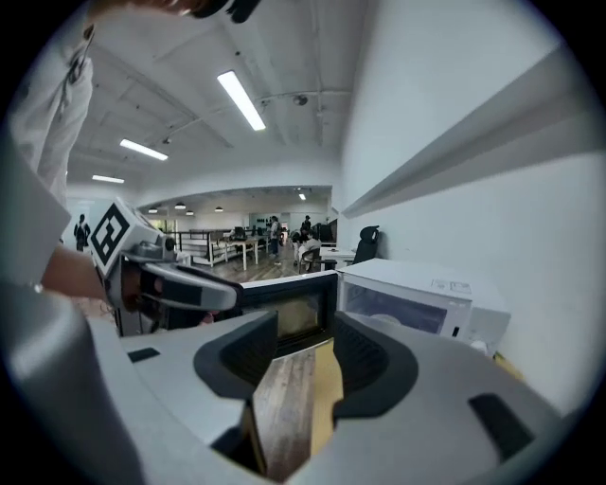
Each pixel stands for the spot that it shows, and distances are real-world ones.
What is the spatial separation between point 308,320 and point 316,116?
3073 millimetres

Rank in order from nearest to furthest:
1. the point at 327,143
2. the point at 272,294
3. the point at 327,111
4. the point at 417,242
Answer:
the point at 272,294, the point at 417,242, the point at 327,111, the point at 327,143

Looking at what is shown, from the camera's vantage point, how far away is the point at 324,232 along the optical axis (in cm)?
382.1

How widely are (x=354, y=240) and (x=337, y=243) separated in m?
0.925

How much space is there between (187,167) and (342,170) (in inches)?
162.31

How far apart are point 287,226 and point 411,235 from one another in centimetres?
377.6

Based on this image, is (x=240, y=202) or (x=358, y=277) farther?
(x=240, y=202)

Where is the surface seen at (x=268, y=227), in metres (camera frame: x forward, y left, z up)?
(4.341, 1.166, 0.473)

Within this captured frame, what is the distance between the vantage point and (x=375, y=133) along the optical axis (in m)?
0.952

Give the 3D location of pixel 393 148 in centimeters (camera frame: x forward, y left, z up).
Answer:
(72.6, -55.2, 60.0)

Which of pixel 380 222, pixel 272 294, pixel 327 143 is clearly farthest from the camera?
pixel 327 143

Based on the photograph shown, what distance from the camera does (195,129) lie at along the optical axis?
2.133 meters

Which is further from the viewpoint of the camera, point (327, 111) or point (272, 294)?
point (327, 111)

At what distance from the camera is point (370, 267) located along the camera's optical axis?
0.457 metres

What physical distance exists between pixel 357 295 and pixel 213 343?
0.574 metres

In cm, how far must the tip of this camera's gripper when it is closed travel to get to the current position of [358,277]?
31.6

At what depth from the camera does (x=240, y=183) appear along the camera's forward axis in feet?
10.244

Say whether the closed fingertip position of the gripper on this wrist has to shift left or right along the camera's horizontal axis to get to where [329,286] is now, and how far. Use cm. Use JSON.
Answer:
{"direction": "right", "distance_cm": 7.5}

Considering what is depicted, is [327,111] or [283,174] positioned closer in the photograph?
[327,111]

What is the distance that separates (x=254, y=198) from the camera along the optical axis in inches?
164.29

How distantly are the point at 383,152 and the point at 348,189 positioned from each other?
1.314m

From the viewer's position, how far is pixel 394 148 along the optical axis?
71.7 cm

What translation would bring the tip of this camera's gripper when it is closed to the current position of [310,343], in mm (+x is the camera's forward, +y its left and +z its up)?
(291, -20, -263)

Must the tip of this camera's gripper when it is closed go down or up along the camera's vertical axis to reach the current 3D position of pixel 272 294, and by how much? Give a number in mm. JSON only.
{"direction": "down", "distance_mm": 72}

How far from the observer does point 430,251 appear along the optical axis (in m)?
0.663

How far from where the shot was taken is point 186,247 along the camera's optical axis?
3826 mm

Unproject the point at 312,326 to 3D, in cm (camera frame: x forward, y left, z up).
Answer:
(41.4, -2.2, -26.2)
